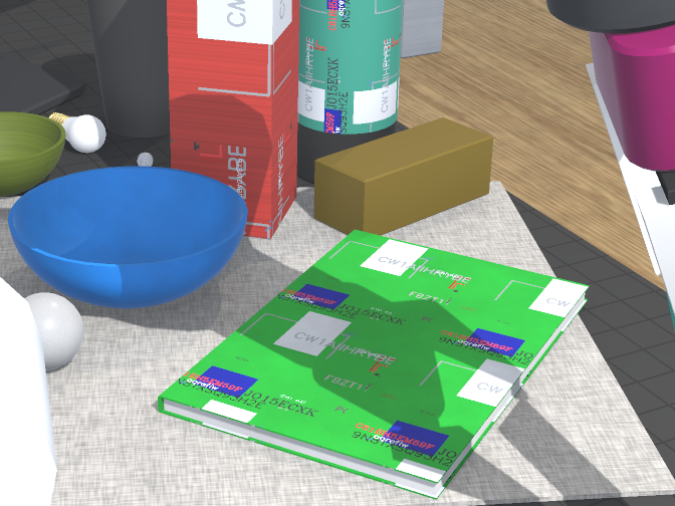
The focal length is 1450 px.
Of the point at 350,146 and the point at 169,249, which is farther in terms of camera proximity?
the point at 350,146

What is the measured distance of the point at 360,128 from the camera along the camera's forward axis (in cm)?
102.2

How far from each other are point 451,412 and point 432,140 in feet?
0.964

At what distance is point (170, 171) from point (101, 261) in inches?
2.93

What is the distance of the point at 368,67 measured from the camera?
1004 millimetres

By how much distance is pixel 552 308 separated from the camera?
862 millimetres

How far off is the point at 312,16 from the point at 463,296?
0.242 meters

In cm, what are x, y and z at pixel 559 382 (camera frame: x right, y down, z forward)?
(12.3, 7.1, 80.8)

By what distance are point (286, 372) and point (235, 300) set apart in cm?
10.7

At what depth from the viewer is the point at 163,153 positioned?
109.4 cm

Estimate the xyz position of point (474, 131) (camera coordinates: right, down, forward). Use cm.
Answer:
(9.6, -8.5, 102.1)

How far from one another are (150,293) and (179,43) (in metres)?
0.174

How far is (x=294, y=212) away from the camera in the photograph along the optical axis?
0.998 m

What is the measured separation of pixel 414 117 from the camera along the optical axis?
113.44 inches

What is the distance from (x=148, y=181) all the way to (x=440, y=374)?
0.260 metres

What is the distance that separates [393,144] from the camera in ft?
3.265

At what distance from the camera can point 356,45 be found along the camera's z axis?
0.994 m

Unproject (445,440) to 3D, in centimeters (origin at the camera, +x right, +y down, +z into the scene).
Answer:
(5.4, 9.4, 73.4)

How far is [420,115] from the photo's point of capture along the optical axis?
2.892 meters
